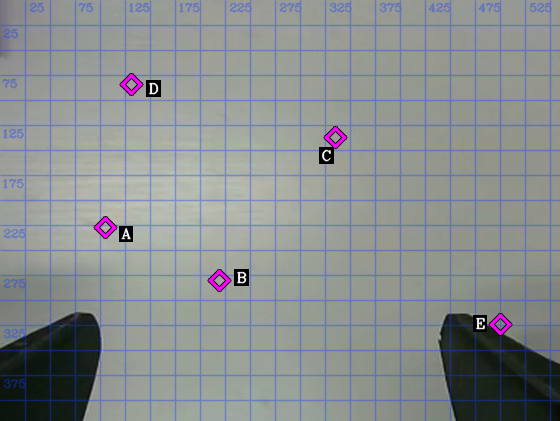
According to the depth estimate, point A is 0.31 m from the camera.
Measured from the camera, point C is 0.39 m away.
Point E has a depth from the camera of 0.47 m.
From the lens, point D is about 0.32 m away.
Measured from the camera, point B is 0.34 m away.
